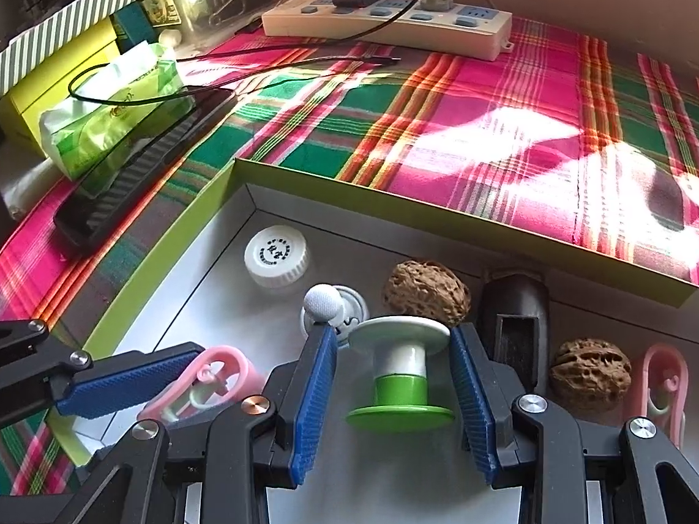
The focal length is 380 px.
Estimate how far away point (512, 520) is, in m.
0.095
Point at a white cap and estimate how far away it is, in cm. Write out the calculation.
Position in the image: (277, 257)
Edges: (245, 267), (307, 246)
Size in the image = sqrt((307 - 245)**2 + (267 - 246)**2) = 65 px
Actual size ~ 2.7 cm
Distance = focal length * actual size / size in the image = 380 * 2.7 / 65 = 15.8 cm
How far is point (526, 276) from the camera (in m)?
0.128
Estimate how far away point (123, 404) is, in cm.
9.5
